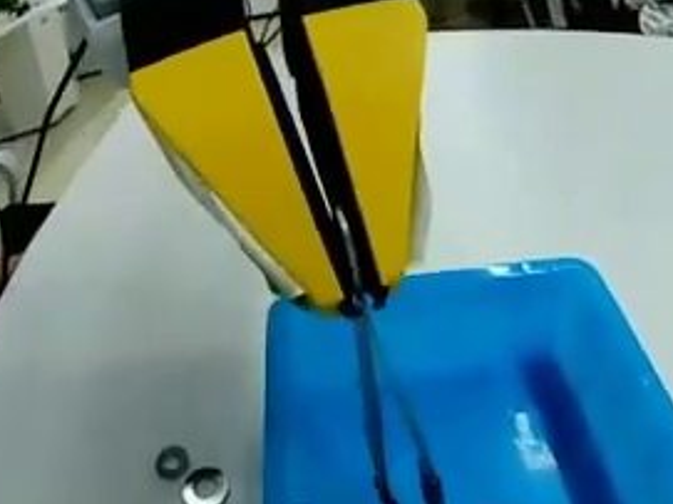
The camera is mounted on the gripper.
Prompt: How far off is the point at (274, 361) from whoever took this picture? Give it in cm. Roughly is fine.
Response: 17 cm.

Prompt: Relative to the camera, is the point at (602, 1) farther off than the point at (249, 381)? Answer yes or no.
Response: Yes.

Prompt: So how far away from us is the point at (234, 366) in this picture? Give it in cm. Roughly is fine.
Response: 24 cm.

Prompt: Which of the point at (269, 271) and the point at (70, 333) is at the greater distance from the camera?
Response: The point at (70, 333).

Prompt: Is the point at (63, 199) more than 30 cm from where the picture was taken? Answer yes or no.
Response: Yes.

Prompt: Distance of the point at (70, 333) relative to the point at (274, 361)? Give it in cm. Roughly is fine.
Response: 17 cm.

Prompt: Estimate the real-world distance between the point at (234, 366) and the point at (269, 271). Give it in cm. Roughly is fine.
Response: 17 cm.

